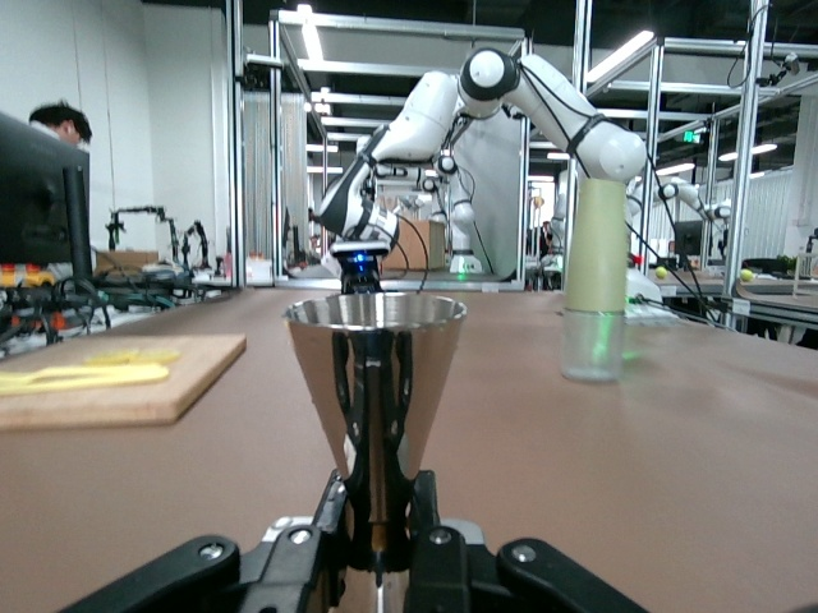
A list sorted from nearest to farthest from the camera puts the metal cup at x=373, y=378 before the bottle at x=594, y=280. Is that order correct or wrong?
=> Correct
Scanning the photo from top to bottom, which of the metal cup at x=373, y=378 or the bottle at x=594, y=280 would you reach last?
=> The metal cup
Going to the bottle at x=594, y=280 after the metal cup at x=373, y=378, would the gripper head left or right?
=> Right
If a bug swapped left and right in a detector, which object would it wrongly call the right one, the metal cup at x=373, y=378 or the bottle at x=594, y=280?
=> The metal cup
